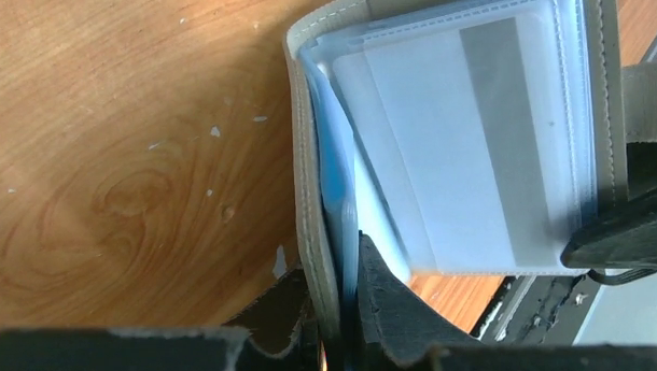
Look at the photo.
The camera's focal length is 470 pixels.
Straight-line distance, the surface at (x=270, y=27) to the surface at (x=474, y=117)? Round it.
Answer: 0.06 m
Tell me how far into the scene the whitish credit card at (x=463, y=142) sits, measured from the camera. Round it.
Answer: 0.12 m
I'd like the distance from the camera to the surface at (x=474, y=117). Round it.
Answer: 0.12 m
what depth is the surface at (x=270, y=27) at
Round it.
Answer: 0.13 m
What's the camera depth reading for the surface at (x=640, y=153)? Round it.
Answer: 0.14 m
